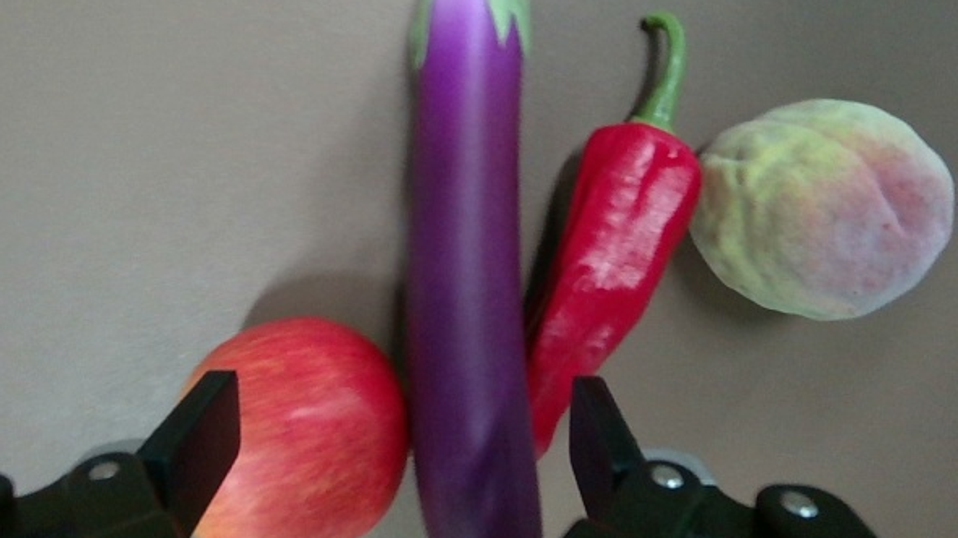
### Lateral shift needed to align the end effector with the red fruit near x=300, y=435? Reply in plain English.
Laterally, the red fruit near x=300, y=435 lies away from the gripper tips by 3.1 cm left.

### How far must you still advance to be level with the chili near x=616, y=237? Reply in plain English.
The chili near x=616, y=237 lies ahead of the gripper tips, along the gripper axis, by 4.6 cm.

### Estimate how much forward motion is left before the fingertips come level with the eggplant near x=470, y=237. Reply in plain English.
The remaining forward travel before the fingers are even with the eggplant near x=470, y=237 is 3.6 cm.

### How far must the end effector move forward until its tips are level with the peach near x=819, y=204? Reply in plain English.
The remaining forward travel before the fingers are even with the peach near x=819, y=204 is 2.6 cm.

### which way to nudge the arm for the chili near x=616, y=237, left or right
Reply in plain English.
The side of the gripper that the chili near x=616, y=237 is on is the right.

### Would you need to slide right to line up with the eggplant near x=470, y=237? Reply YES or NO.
YES

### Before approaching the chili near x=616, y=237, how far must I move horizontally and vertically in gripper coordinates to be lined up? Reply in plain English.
The sideways and vertical offset from the gripper's axis to the chili near x=616, y=237 is 6.7 cm right and 4.0 cm up.

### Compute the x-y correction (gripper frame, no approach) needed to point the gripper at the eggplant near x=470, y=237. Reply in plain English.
To line the gripper up with the eggplant near x=470, y=237 in its own frame, it should move 1.9 cm right and 4.1 cm up.

